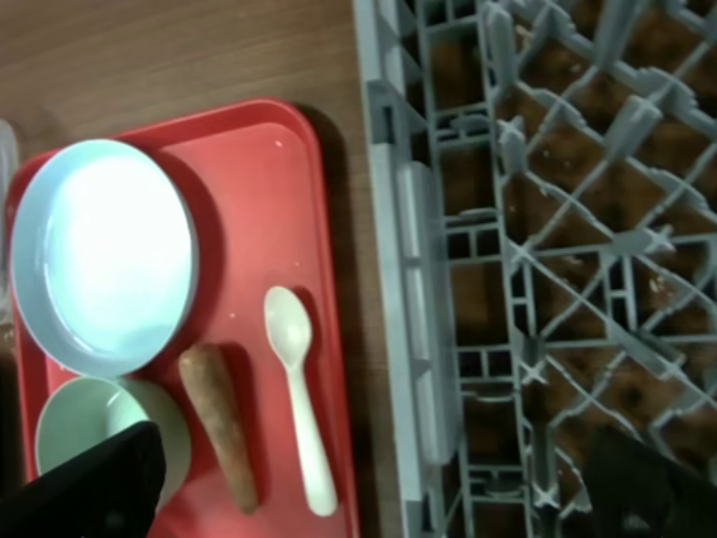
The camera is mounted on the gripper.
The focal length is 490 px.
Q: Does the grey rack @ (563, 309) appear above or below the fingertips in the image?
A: above
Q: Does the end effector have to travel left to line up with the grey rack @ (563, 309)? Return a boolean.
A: false
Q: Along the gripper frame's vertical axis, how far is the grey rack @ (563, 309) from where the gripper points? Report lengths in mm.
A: down by 65
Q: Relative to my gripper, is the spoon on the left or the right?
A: left
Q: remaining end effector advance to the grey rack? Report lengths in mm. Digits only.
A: 170
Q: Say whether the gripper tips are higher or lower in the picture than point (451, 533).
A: higher
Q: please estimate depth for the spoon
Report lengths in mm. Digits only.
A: 334
